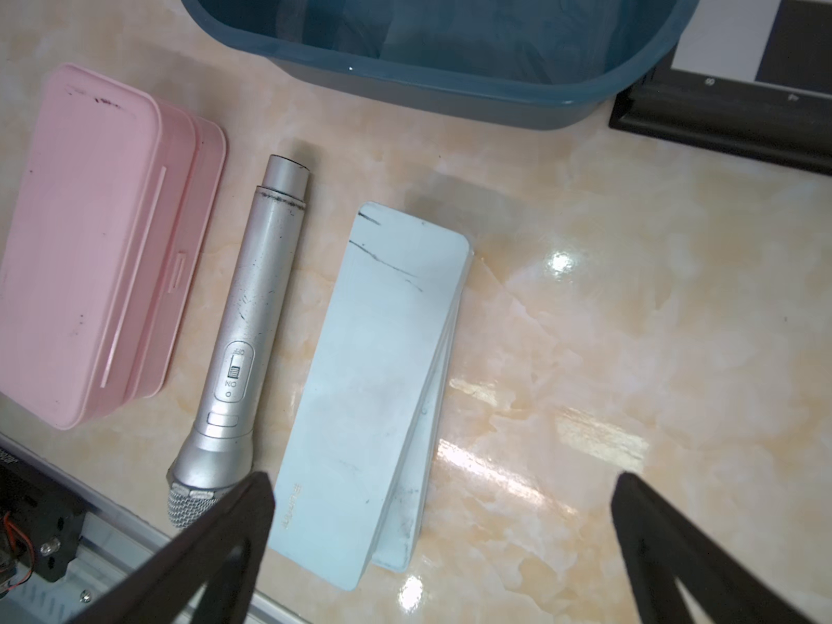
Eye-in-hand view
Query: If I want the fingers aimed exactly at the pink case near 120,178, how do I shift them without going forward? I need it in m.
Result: Approximately 0.190 meters to the left and 0.056 meters up.
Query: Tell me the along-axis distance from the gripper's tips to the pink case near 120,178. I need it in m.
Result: 0.147 meters forward.
